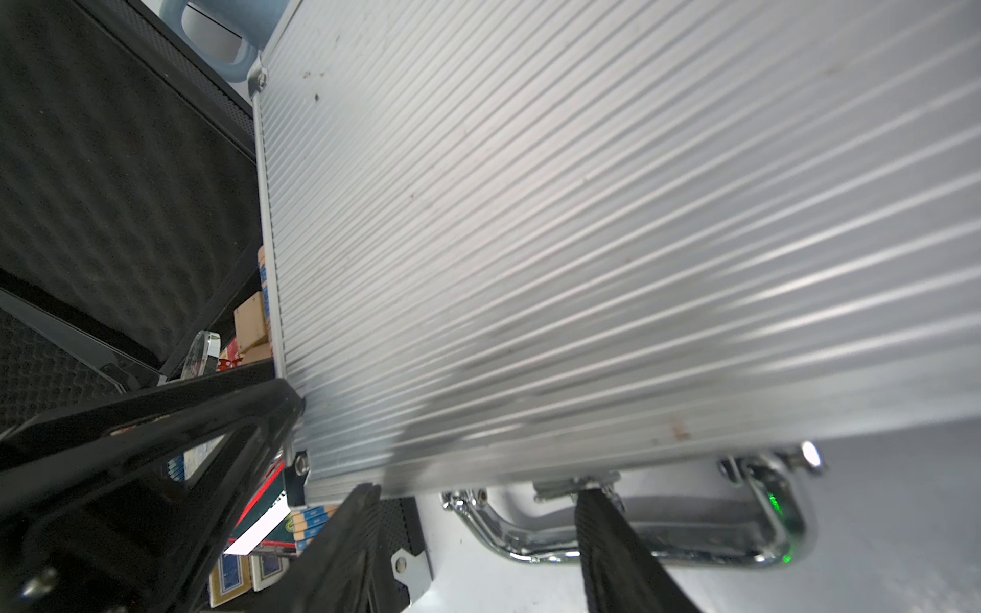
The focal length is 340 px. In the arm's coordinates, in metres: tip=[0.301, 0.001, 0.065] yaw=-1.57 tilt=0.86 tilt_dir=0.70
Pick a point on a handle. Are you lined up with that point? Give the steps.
Handle: pixel (705, 544)
Where the gripper would land if lowered vertically: (480, 501)
Error right in the image ≈ 0.048 m
Error up in the image ≈ -0.014 m
Image right, in the arm's axes = (cos(yaw), sin(yaw)) = (cos(-1.57), sin(-1.57)) = (0.001, -1.000)
Image up, in the arm's axes = (-sin(yaw), cos(yaw)) = (1.000, 0.001)
Move = error right * image right + error up * image up = 0.048 * (0.001, -1.000) + (-0.014) * (1.000, 0.001) = (-0.014, -0.048) m
Target = tip + move = (0.301, 0.001) + (-0.014, -0.048) = (0.287, -0.047) m
Distance to move = sqrt((-0.014)^2 + (-0.048)^2) = 0.050 m
Lined up (within 0.02 m)? 0.050 >= 0.02, so no
